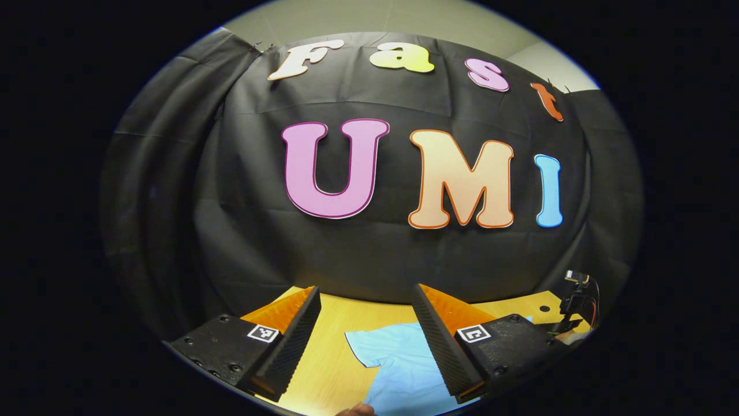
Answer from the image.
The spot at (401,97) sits 46.7 centimetres from the camera.
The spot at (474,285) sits 48.4 centimetres from the camera.
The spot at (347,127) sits 45.3 centimetres from the camera.
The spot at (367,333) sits 38.2 centimetres from the camera.
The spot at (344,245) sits 51.0 centimetres from the camera.
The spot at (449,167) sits 45.0 centimetres from the camera.
